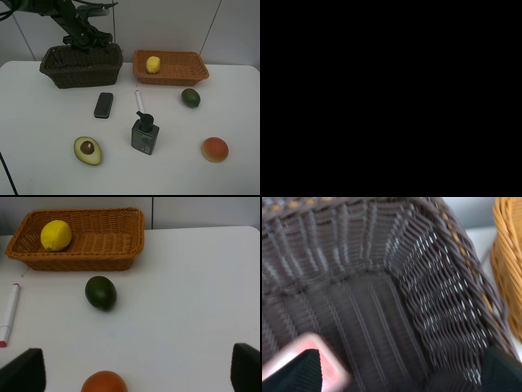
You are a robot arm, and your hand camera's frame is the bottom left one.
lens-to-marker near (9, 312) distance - 49 cm
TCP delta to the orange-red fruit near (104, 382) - 4 cm left, then 16 cm down, then 17 cm forward
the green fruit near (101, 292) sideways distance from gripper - 6 cm left
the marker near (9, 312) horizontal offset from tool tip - 24 cm left
